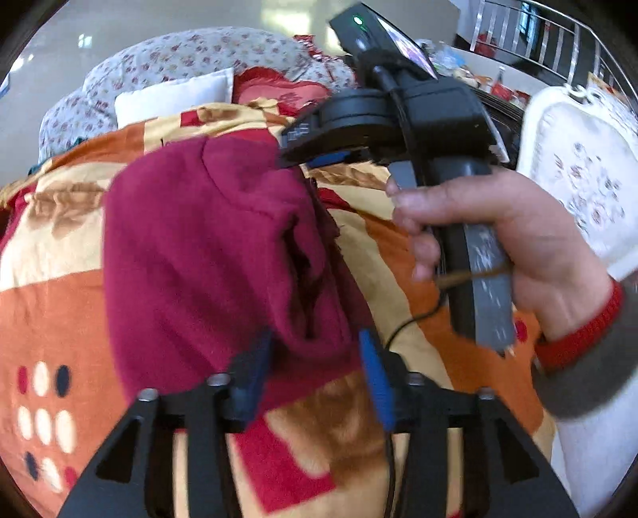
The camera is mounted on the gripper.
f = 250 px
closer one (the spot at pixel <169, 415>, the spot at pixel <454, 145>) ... the spot at pixel <169, 415>
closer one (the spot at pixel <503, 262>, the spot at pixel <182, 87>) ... the spot at pixel <503, 262>
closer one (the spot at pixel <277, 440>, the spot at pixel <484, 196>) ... the spot at pixel <484, 196>
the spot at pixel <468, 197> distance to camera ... 87 millimeters
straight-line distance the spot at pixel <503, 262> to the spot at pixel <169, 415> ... 152 millimeters
